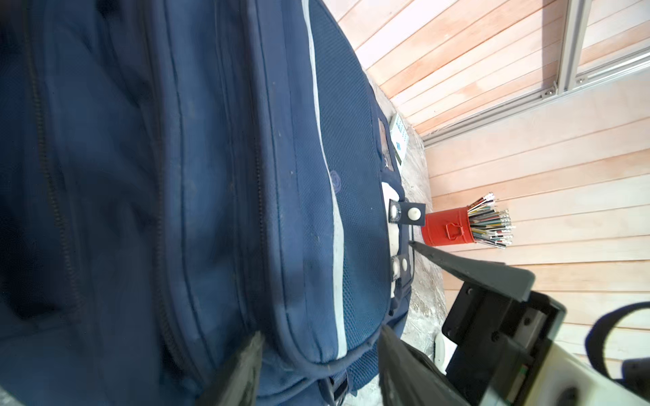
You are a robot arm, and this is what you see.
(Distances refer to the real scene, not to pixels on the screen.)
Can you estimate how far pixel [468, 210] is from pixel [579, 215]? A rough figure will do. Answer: The distance is about 12 inches.
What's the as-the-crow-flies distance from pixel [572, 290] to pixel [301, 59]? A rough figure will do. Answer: They're about 34 inches apart.
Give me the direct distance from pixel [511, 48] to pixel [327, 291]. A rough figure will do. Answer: Approximately 30 inches.
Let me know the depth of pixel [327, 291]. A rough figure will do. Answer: The camera is 5 inches from pixel [327, 291].
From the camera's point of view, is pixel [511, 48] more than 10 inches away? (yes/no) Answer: yes
